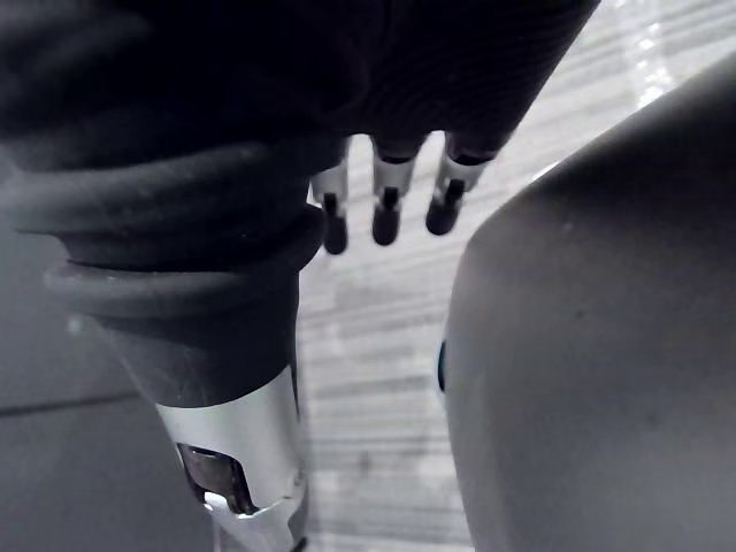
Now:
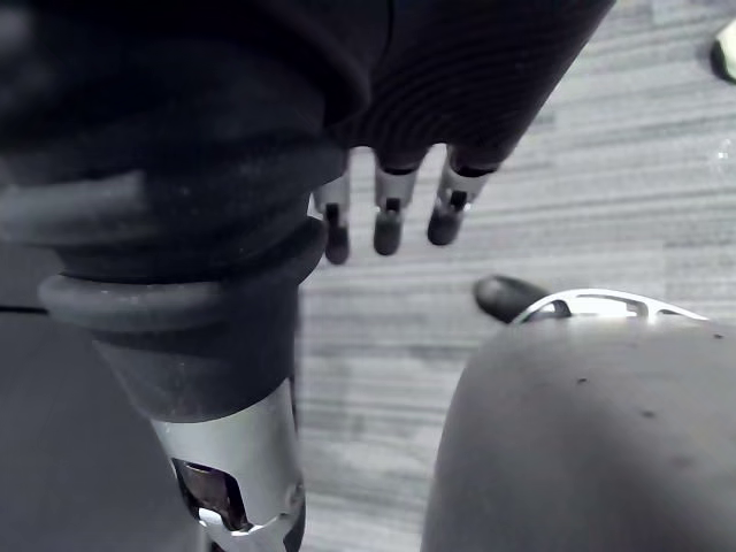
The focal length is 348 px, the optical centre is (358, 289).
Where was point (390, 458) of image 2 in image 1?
[399, 491]
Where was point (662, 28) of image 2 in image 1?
[594, 57]
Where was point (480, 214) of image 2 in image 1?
[451, 249]
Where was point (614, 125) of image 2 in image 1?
[561, 154]
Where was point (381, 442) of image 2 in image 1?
[389, 476]
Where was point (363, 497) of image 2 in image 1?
[379, 533]
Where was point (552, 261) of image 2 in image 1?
hidden
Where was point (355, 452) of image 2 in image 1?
[367, 488]
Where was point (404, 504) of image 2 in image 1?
[417, 537]
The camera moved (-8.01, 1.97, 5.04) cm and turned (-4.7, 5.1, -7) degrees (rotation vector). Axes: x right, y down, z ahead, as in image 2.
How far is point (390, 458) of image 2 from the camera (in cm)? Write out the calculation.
Match in image 1: (399, 491)
Lens distortion: small
Without the rotation = (399, 491) rotated by (4.7, -5.1, 7) degrees = (345, 455)
Shift in x = 345 - 390 = -45 px
Pixels from centre = 345 - 358 = -13 px
Depth = (focal length · move right - pixels from centre · move ahead) / shift = (348 · (-8.01) - (-13) · 5.04) / (-45) = (-2787.48 - (-65.52)) / (-45) = -2721.96 / (-45) = 60.5 cm
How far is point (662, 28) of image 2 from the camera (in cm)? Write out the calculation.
Match in image 1: (594, 57)
Lens distortion: too large to triangulate
Depth ≈ 50.5 cm
